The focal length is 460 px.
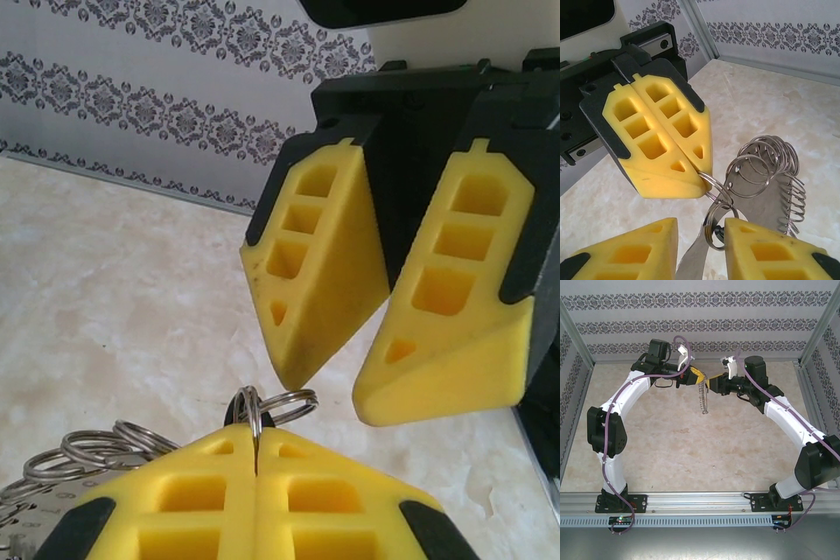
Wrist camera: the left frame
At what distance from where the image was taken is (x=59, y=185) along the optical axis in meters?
0.588

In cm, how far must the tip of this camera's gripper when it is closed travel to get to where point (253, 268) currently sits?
4.7

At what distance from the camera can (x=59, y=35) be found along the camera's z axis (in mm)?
585

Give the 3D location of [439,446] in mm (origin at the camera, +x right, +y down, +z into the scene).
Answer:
(157, 164, 458)

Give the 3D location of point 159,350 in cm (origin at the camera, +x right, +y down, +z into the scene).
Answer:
(-11.8, 6.9, 44.3)

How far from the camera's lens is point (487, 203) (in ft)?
0.344

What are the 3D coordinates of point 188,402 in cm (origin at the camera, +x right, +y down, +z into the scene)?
(-8.3, 11.1, 41.2)

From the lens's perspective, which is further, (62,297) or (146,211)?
(146,211)

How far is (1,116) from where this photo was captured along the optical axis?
652 millimetres

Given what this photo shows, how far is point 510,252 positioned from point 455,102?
5.0 centimetres

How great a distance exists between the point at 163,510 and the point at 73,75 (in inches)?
27.06

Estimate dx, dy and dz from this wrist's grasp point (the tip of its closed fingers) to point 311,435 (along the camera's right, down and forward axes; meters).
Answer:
(0.034, 0.108, 0.332)

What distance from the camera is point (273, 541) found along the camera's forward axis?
5.6 centimetres

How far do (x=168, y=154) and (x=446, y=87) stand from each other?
62.7 cm

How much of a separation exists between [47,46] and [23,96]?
8.5cm

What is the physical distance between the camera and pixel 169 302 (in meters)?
0.493

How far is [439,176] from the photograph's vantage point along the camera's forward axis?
0.457 ft

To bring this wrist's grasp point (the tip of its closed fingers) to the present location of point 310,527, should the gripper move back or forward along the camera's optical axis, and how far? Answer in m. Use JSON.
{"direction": "back", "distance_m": 0.034}

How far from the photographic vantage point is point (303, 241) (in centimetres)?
11.9

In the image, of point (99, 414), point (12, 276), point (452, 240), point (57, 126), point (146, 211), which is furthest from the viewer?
point (57, 126)

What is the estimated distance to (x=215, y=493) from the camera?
2.82 inches

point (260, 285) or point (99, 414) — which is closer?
point (260, 285)

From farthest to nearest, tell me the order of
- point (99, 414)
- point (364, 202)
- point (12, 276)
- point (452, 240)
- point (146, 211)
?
point (146, 211) → point (12, 276) → point (99, 414) → point (364, 202) → point (452, 240)

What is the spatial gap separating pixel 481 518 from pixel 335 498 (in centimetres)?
42.0

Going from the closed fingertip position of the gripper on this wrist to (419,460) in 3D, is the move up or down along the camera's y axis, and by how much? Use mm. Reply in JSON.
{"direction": "down", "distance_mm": 136}

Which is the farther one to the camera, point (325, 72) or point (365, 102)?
point (325, 72)
